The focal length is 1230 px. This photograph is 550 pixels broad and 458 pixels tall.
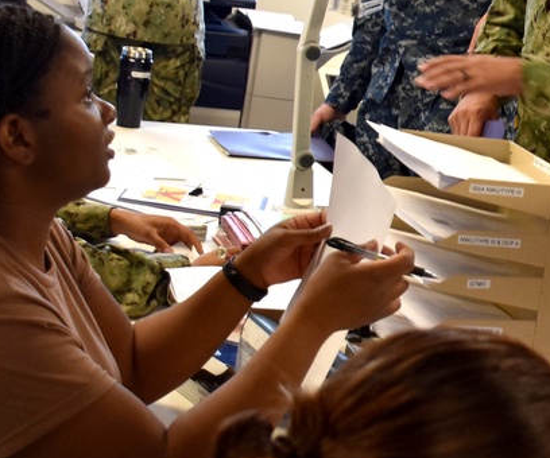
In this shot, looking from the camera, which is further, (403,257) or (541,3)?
(541,3)

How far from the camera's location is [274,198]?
2.76m

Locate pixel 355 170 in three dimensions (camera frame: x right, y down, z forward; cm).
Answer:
(11, -8, 161)

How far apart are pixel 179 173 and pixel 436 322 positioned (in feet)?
4.29

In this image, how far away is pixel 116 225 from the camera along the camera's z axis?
90.7 inches

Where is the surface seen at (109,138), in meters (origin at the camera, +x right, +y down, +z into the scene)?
(-0.20, -0.11, 1.51)

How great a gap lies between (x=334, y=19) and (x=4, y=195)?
158cm

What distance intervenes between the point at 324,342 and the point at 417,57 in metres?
1.98

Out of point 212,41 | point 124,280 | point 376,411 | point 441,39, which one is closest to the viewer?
point 376,411

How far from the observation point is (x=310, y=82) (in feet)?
8.83

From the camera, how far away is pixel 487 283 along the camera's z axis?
1.62m

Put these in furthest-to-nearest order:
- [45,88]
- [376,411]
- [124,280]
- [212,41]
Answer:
[212,41] > [124,280] > [45,88] > [376,411]

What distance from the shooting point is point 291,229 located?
1.72 metres

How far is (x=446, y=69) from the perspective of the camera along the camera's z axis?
73.2 inches

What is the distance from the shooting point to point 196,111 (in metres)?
5.56

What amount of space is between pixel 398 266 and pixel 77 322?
0.41m

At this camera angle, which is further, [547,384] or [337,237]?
[337,237]

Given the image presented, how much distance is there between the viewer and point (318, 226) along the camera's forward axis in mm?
1733

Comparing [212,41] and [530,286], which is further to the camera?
[212,41]

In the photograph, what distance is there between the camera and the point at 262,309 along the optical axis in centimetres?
193

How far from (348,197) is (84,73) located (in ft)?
1.26

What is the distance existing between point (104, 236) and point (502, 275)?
36.6 inches

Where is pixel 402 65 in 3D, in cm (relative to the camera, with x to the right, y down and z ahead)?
(35, -45, 335)
